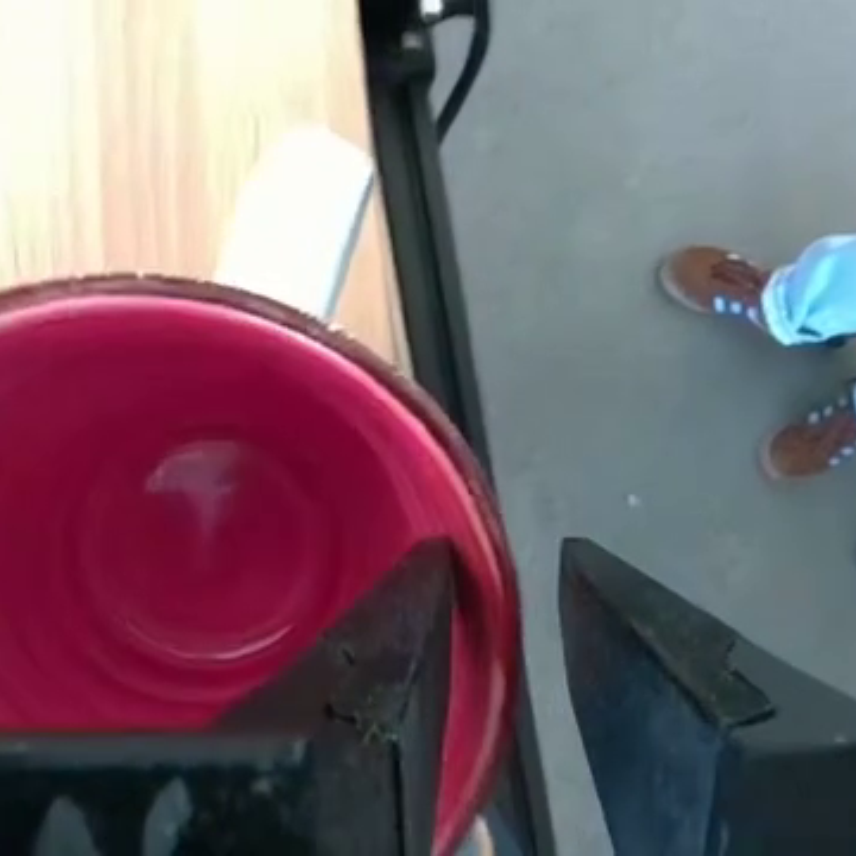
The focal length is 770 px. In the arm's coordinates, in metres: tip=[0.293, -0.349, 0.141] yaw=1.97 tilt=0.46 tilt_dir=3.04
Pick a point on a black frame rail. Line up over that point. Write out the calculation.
Black frame rail: at (419, 262)
Spot straight below the gripper: (508, 568)
Gap right in the picture ≈ 0.011 m (measured in the arm's xy plane; from this camera angle, the point appears left of the landing spot)
Gap up in the picture ≈ 0.076 m
Picture right, in the arm's axes = (cos(yaw), sin(yaw)) = (cos(1.97), sin(1.97)) = (-0.389, 0.921)
Picture up, in the arm's axes = (-sin(yaw), cos(yaw)) = (-0.921, -0.389)
Move = gap right × picture right + gap up × picture up = 0.011 × (-0.389, 0.921) + 0.076 × (-0.921, -0.389) = (-0.074, -0.019) m
Target = tip + move = (0.293, -0.349) + (-0.074, -0.019) = (0.219, -0.368) m
Length of the move = √((-0.074)² + (-0.019)²) = 0.076 m
Lined up to begin with (within 0.02 m)? 0.076 ≥ 0.02, so no
